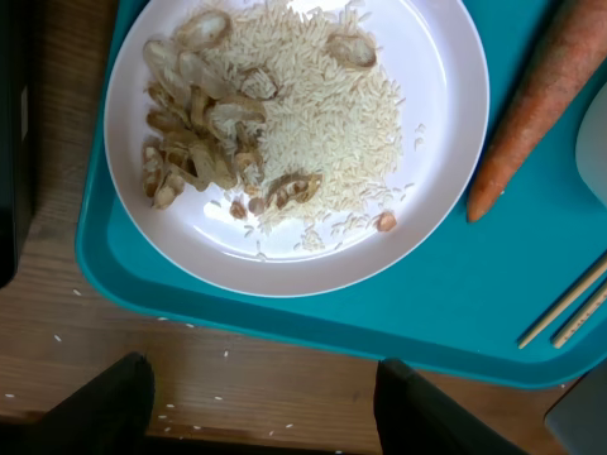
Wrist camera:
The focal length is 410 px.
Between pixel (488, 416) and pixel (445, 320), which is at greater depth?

Pixel (488, 416)

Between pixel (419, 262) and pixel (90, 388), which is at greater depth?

Pixel (419, 262)

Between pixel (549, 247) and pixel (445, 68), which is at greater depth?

Pixel (549, 247)

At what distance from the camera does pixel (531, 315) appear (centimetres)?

33.6 cm

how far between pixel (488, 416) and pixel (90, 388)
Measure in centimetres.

43.7 cm

